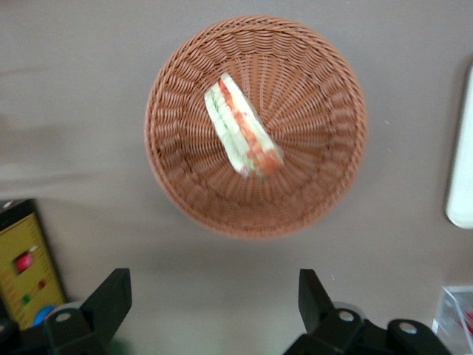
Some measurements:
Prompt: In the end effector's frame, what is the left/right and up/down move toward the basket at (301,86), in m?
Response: 0.100 metres right / 0.142 metres up

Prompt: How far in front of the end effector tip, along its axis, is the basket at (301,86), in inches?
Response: ~10.1 inches

